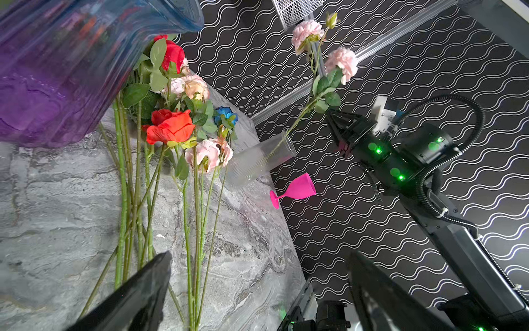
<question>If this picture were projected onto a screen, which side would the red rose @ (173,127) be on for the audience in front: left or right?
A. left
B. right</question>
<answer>A.</answer>
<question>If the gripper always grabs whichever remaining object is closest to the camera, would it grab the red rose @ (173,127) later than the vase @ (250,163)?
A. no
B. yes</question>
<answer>A.</answer>
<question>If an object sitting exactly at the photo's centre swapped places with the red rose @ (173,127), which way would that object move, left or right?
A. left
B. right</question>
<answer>A.</answer>
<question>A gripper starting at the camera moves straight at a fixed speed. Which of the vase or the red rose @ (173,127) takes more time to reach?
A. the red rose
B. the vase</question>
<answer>B.</answer>
